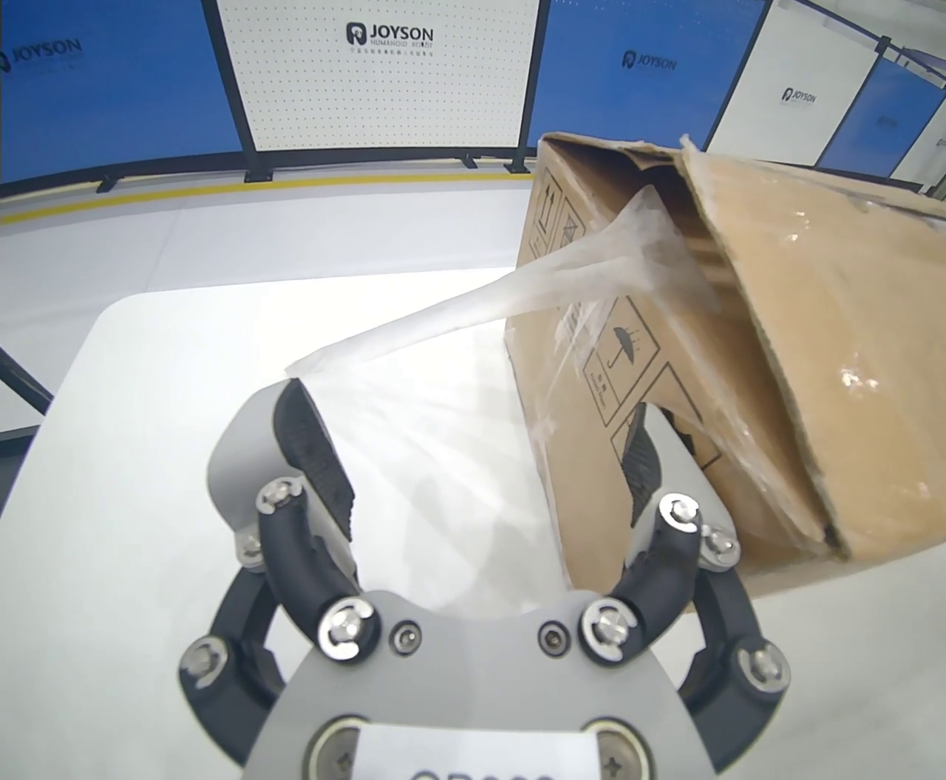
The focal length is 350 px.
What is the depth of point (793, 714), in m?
0.174
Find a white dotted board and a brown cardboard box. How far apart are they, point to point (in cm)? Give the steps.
White dotted board: pixel (441, 80), depth ≈ 175.5 cm
Brown cardboard box: pixel (806, 391), depth ≈ 8.3 cm
Difference in the image plane ≈ 163.8 cm
Depth difference = 175.5 - 8.3 = 167.2 cm
Distance = √(difference in the image plane² + depth difference²) = √(163.8² + 167.2²) = 234.1 cm
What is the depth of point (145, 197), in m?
1.608
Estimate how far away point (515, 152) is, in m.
2.150
